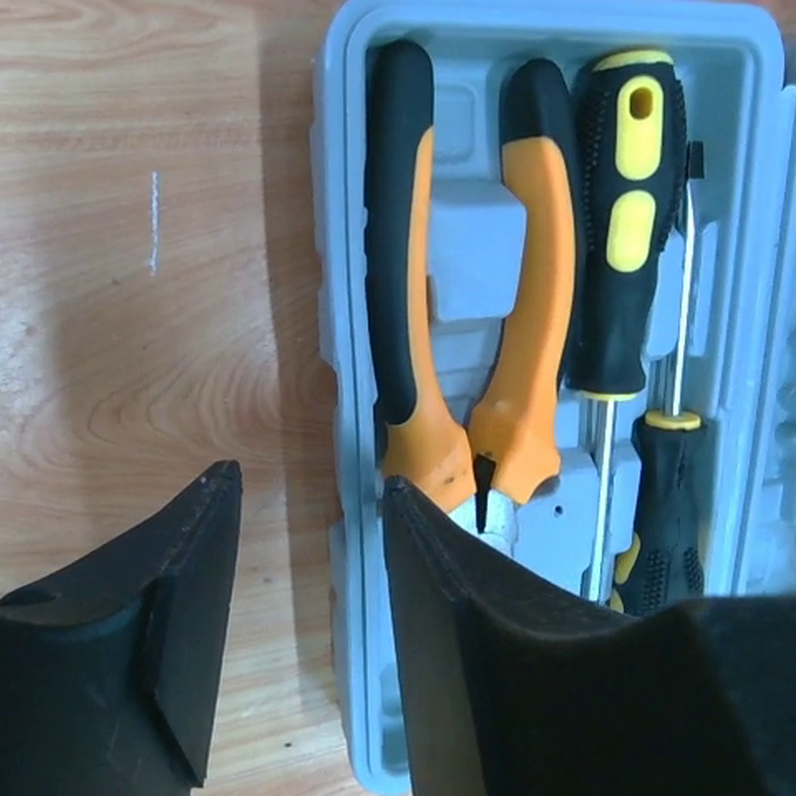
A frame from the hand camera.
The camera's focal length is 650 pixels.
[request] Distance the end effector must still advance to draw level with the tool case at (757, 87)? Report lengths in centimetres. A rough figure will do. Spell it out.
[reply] Eight centimetres
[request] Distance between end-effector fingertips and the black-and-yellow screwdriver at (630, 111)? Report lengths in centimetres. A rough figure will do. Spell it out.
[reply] Twelve centimetres
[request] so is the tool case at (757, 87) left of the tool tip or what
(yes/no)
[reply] No
